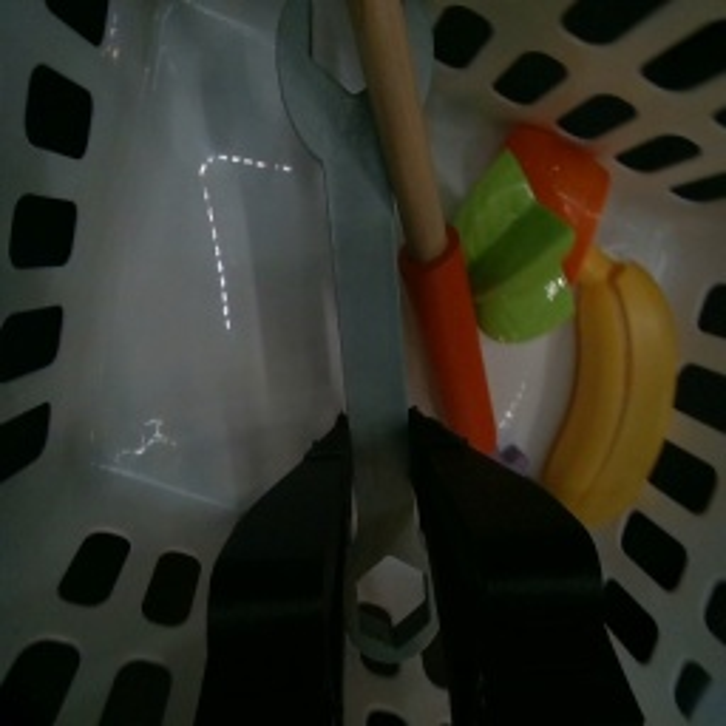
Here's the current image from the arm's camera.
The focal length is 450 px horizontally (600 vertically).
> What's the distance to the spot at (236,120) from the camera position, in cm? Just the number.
15.4
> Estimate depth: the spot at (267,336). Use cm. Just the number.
17.0
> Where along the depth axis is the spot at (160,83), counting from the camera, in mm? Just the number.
149
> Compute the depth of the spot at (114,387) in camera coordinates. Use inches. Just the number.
6.6
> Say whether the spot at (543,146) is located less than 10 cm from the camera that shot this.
No
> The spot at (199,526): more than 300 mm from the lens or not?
No
